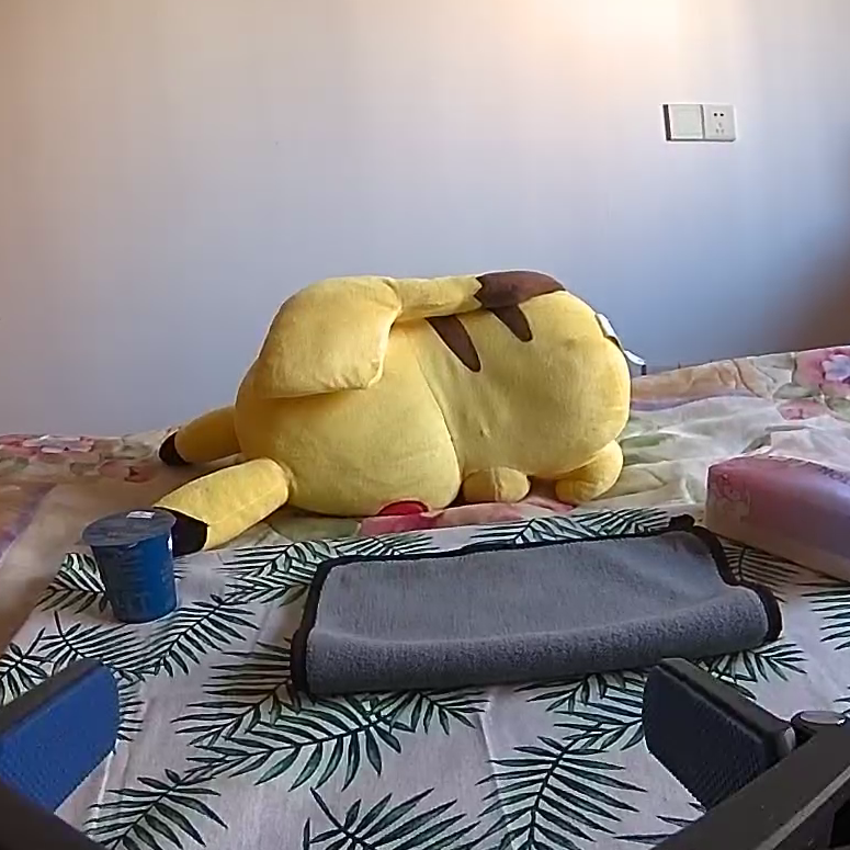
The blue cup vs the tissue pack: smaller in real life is the blue cup.
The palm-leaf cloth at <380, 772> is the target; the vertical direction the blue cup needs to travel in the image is down.
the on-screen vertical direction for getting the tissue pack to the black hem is down
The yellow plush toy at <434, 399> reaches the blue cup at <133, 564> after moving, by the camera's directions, 22 cm left, 13 cm down and 21 cm back.
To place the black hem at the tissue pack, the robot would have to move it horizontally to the right in the image.
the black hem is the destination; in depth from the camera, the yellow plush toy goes closer
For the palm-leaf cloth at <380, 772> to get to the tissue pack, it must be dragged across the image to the right.
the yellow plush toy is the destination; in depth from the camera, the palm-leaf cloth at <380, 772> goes farther
